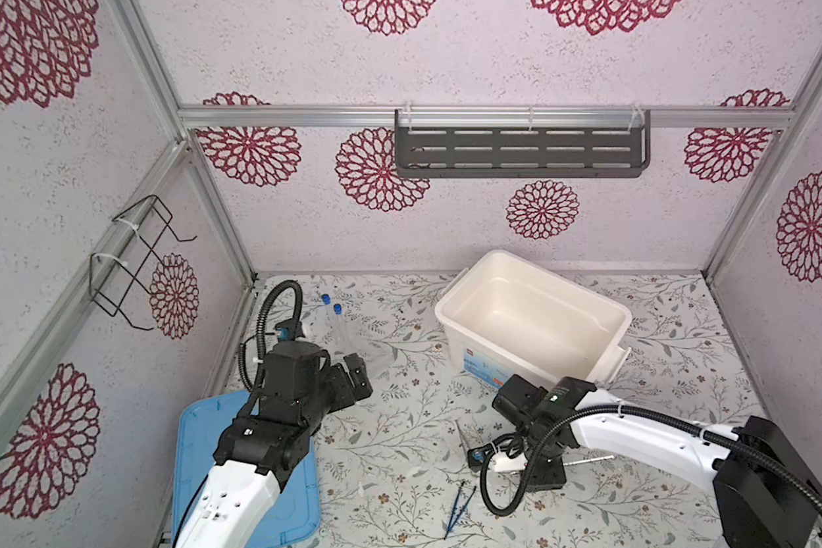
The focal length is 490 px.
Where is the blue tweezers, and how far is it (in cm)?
(454, 516), 85.8 cm
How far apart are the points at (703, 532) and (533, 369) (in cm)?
40.6
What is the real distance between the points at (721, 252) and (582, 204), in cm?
38.3
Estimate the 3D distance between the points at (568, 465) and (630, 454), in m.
0.37
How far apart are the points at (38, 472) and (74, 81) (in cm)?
55.6
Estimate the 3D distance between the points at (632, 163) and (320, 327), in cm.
75.5
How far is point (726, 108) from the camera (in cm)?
95.3
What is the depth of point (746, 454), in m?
0.51
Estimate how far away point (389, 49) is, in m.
0.87
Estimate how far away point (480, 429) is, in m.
0.97
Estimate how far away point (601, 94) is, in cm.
93.6
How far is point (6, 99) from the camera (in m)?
0.60
